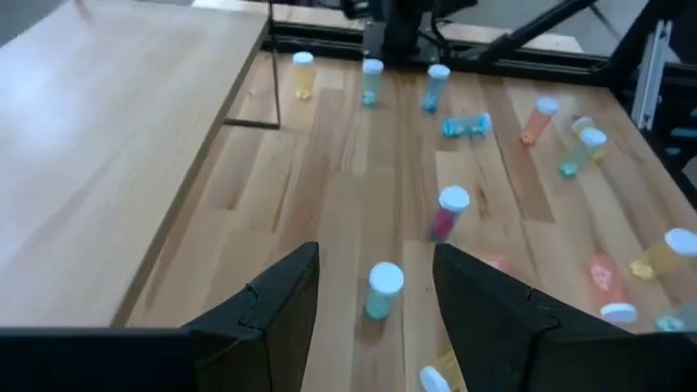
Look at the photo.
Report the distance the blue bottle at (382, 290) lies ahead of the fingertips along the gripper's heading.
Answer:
13.0 cm.
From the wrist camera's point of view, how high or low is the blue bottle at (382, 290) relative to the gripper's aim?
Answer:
10.0 cm down.
